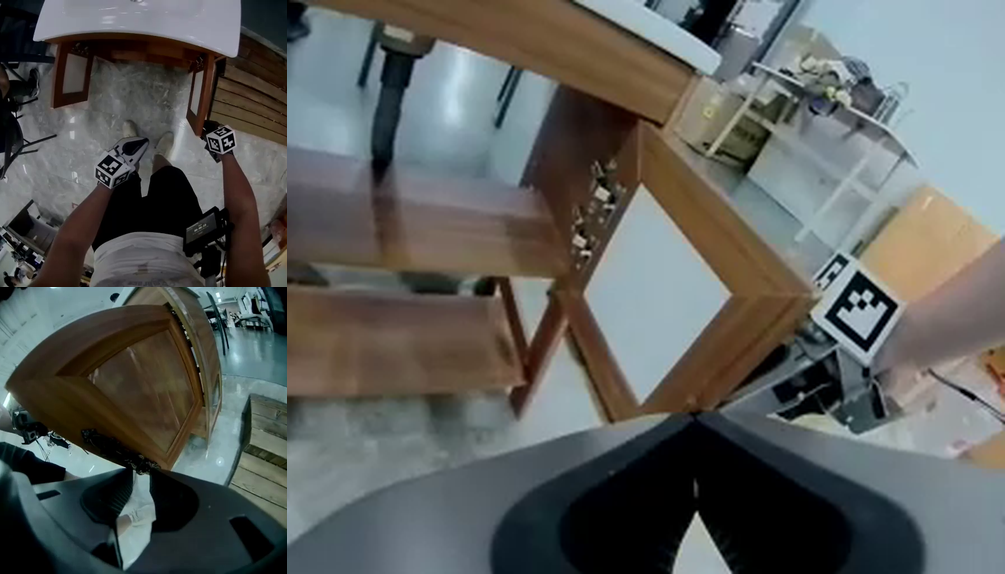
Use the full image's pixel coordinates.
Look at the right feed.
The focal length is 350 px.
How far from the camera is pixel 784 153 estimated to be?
7.402 feet

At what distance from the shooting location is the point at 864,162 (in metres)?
1.504

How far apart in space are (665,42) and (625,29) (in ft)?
0.143

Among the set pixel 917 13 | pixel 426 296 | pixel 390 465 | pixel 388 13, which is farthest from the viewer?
pixel 917 13

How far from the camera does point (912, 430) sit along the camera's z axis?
1.249 m

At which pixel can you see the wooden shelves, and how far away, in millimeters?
(367, 218), 390 millimeters

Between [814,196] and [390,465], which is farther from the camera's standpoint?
[814,196]

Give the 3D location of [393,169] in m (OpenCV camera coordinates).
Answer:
(-0.394, -0.169, 0.474)

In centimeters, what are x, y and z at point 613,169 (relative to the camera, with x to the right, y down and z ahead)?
(-4.2, -14.3, 41.9)

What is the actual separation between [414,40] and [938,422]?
1913 mm

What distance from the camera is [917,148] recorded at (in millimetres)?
1719

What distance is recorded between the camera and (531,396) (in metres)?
0.697

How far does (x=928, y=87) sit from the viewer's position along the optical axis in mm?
1612

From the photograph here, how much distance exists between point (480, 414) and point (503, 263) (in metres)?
0.421

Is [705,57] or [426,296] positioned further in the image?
[426,296]

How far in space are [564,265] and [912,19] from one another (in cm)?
283.6

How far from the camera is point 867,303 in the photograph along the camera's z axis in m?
0.263

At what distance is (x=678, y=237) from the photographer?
0.327m
